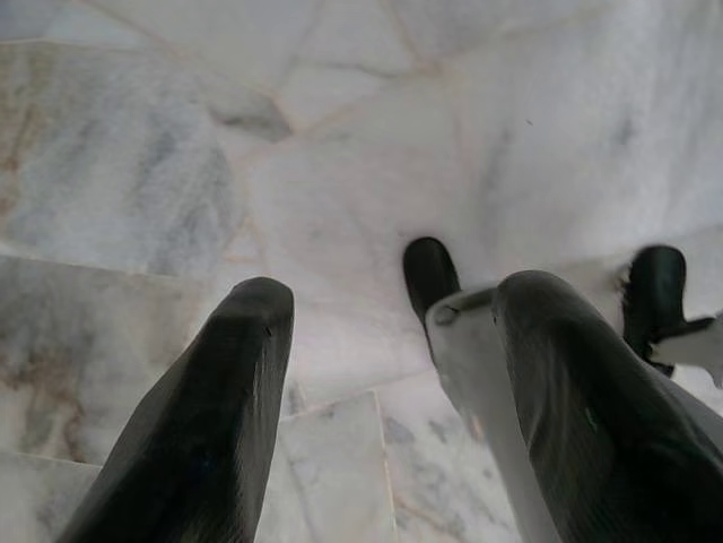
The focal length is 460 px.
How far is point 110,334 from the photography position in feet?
2.315

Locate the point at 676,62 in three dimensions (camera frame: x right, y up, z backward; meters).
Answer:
(0.412, 0.274, -0.603)

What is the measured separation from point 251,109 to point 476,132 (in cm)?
32.0

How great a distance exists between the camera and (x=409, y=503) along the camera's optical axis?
0.693m

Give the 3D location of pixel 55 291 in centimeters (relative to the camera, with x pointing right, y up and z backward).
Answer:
(-48.3, -3.5, -70.7)

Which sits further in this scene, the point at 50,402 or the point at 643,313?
the point at 50,402

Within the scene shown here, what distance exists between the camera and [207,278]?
0.684m

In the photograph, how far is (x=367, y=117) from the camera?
640 millimetres

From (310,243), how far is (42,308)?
44.1 cm

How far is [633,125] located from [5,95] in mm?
914

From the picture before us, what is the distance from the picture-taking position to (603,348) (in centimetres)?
6.9

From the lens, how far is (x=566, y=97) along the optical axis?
61.6cm

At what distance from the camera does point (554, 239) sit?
2.088 feet

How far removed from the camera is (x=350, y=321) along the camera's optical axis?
0.672 metres

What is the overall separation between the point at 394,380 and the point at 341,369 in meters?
0.080

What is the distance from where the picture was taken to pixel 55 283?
70.6 centimetres

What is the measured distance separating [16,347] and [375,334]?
572 millimetres

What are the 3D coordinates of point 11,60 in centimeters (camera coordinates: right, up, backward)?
(-53.0, 31.2, -68.2)

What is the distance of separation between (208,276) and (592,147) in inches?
22.70
